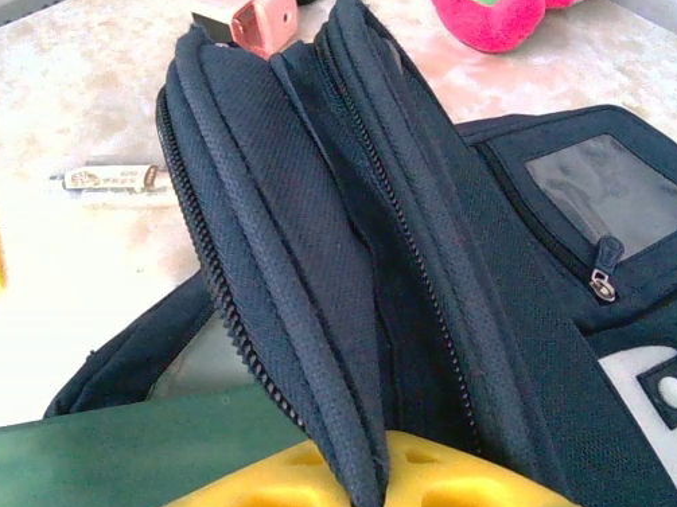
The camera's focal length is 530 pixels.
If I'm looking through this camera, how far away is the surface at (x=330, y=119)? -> ~10.5 centimetres
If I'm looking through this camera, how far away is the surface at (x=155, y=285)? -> ~37.1 centimetres
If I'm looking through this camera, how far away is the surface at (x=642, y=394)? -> ~27.1 centimetres
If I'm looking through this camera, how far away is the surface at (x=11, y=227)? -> ~40.9 centimetres
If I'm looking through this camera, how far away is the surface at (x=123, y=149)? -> ~44.9 centimetres
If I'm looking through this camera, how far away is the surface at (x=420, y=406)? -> ~9.5 centimetres
